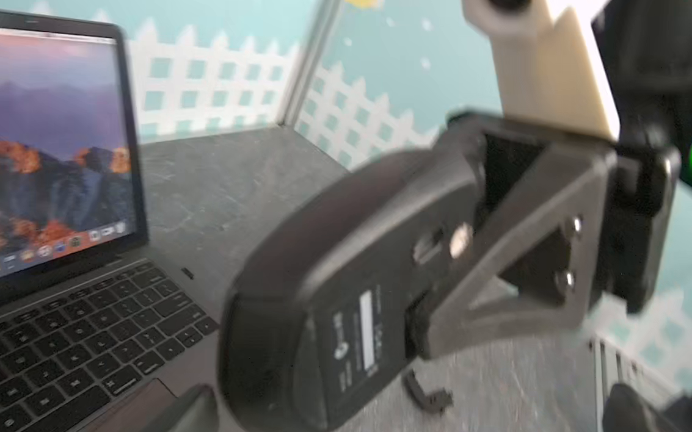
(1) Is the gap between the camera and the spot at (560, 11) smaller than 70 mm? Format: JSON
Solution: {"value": false}
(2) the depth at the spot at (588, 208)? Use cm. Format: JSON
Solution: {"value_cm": 13.3}
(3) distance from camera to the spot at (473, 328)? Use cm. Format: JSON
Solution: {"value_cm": 12.9}
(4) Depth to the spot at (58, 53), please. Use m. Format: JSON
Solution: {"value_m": 0.367}
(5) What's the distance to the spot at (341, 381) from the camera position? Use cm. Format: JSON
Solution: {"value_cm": 10.5}
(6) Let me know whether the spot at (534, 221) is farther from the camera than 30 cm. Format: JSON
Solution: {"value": false}
